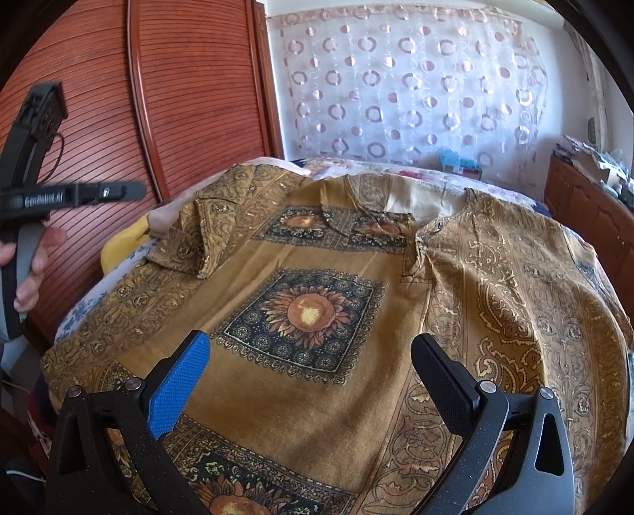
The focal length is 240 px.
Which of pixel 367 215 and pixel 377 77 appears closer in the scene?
pixel 367 215

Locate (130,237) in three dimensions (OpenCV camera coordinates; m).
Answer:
(-0.448, -0.063, 0.483)

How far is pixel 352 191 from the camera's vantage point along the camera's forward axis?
1.030 ft

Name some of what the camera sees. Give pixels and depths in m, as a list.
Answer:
- golden-brown patterned shirt [317, 309]: 0.182 m

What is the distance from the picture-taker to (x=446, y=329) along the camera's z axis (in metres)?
0.149

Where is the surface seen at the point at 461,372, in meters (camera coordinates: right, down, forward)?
(0.054, 0.039, 0.068)

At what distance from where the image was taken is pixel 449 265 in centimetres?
19.3

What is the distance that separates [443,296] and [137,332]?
266mm

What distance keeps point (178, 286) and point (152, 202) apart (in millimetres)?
725

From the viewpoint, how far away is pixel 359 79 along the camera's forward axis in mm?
1517

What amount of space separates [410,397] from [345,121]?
2133 millimetres

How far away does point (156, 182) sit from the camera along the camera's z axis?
71.3 cm

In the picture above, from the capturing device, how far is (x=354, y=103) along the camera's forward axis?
1.677m

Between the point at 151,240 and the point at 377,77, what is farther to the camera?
the point at 377,77

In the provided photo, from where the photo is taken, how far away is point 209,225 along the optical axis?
0.913 feet

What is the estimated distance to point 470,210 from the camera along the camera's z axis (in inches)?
10.80

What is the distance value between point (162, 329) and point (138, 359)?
4.2cm
